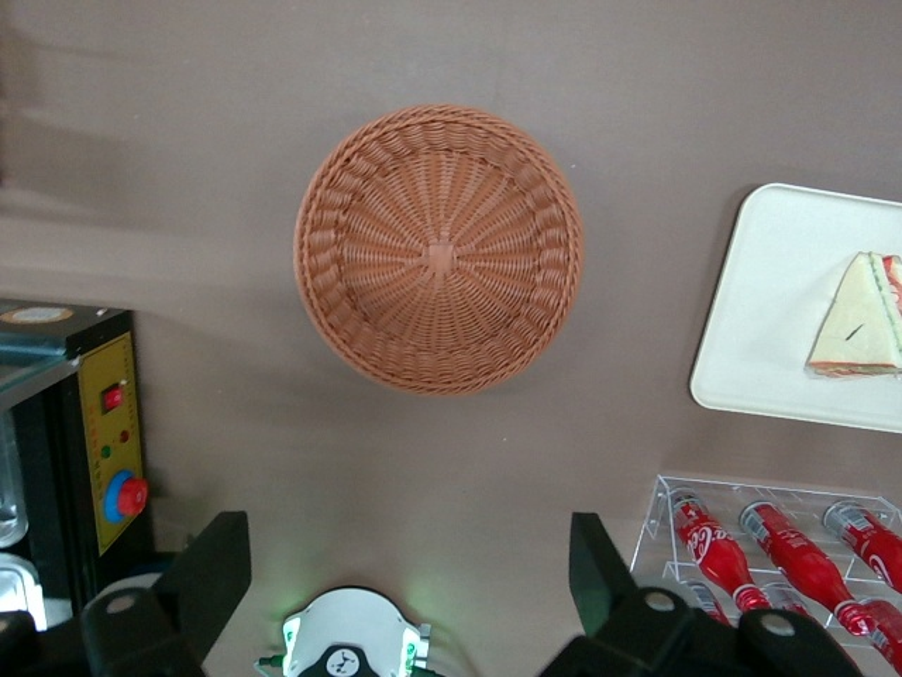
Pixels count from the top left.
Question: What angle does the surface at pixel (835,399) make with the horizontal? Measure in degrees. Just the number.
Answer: 1

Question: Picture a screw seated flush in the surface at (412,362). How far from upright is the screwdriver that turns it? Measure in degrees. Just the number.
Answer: 57

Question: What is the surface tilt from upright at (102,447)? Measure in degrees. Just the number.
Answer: 1

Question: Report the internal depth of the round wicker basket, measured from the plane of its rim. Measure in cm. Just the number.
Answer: 4

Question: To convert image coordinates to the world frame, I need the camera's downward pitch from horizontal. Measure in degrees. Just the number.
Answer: 73

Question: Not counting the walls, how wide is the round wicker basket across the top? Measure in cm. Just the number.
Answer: 27

